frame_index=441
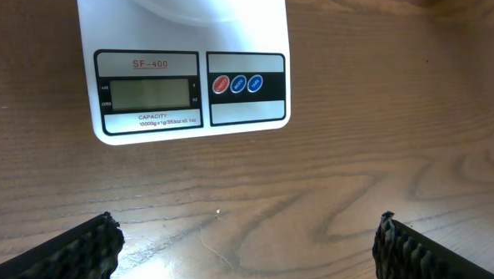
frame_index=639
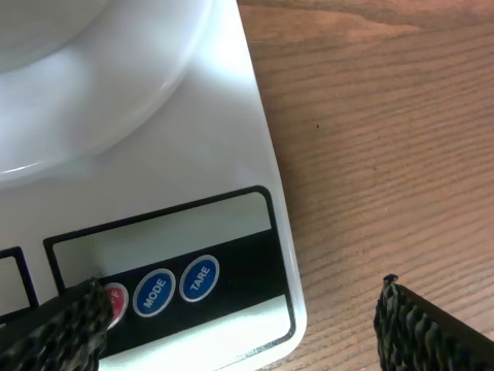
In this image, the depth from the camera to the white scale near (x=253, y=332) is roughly 11 centimetres.
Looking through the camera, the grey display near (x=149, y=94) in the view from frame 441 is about 19 centimetres away.
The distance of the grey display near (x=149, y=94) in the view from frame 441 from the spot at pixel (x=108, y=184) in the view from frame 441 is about 7 centimetres.
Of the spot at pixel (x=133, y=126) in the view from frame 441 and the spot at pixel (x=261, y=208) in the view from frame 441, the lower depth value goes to the spot at pixel (x=133, y=126) in the view from frame 441.
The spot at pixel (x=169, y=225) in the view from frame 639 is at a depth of 10 centimetres.
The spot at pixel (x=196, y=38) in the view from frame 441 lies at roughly 20 centimetres from the camera.
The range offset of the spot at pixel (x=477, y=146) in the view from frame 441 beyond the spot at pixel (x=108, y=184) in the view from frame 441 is 19 centimetres.
